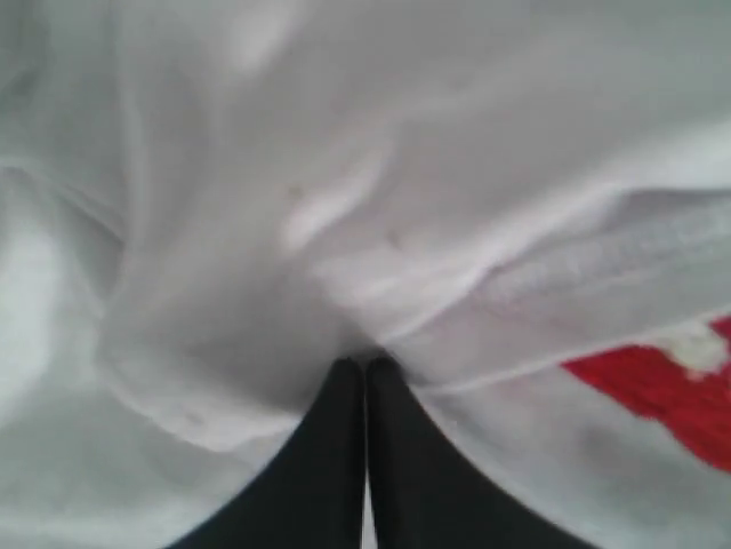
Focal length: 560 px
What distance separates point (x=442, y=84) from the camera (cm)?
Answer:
roughly 10.0 centimeters
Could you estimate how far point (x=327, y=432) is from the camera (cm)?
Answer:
roughly 8.5 centimeters
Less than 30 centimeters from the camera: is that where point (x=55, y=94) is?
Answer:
yep
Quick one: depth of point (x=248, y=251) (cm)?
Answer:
roughly 11.8 centimeters
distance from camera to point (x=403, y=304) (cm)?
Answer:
roughly 10.7 centimeters
